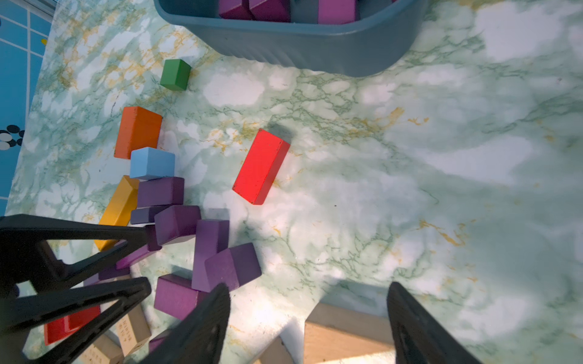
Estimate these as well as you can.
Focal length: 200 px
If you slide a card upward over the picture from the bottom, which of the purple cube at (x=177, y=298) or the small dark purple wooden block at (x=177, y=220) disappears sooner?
the purple cube
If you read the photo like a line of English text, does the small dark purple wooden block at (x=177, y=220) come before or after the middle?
before
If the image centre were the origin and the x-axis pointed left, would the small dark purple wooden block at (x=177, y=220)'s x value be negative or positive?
positive
